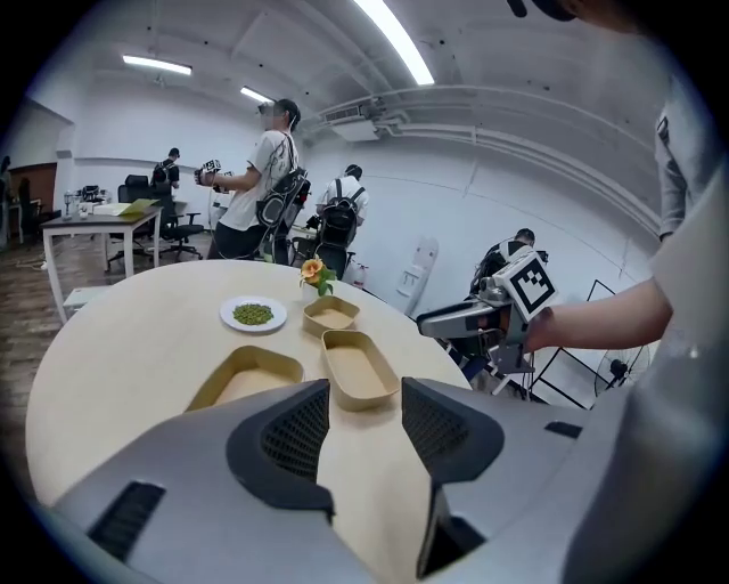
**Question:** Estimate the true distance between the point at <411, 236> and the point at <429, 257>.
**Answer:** approx. 52 cm

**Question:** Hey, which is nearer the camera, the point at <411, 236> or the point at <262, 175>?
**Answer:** the point at <262, 175>

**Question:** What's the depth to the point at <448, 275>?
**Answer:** approx. 232 cm

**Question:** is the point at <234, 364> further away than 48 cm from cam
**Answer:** no

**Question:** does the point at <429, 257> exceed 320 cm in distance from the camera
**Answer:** no

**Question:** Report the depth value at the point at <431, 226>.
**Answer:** approx. 241 cm

